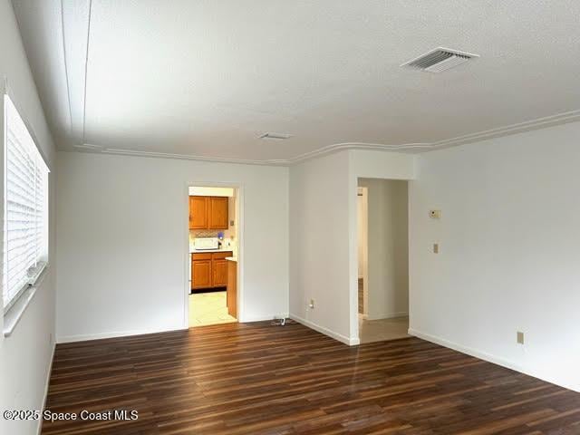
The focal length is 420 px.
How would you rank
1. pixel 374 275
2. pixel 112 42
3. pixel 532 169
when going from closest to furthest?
pixel 112 42 → pixel 532 169 → pixel 374 275

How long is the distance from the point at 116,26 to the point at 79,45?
1.13ft

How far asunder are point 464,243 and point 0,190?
444 centimetres

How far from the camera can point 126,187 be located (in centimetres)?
550

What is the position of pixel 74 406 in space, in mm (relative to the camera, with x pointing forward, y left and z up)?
(3367, 1722, -1512)

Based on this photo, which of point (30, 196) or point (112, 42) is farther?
point (30, 196)

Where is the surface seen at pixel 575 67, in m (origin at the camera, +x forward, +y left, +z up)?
(2.53, -1.71, 0.90)

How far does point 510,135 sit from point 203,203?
6.56m

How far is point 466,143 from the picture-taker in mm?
4699

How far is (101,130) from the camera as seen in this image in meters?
4.14

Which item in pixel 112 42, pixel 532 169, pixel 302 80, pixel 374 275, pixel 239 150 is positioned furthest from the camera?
pixel 374 275

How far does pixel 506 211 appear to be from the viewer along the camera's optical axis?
4309 mm

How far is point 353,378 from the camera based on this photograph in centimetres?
395

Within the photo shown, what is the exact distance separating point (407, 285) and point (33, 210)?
5.29m

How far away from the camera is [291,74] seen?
8.63ft

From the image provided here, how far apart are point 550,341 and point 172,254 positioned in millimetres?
4467

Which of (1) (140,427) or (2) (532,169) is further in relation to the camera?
(2) (532,169)

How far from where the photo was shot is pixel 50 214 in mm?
4395

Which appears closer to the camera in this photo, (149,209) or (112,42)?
(112,42)

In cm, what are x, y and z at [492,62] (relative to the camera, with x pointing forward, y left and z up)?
(242, -116, 89)

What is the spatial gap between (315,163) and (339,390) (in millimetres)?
3107

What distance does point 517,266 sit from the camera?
4.18 m

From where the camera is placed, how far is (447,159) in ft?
16.4
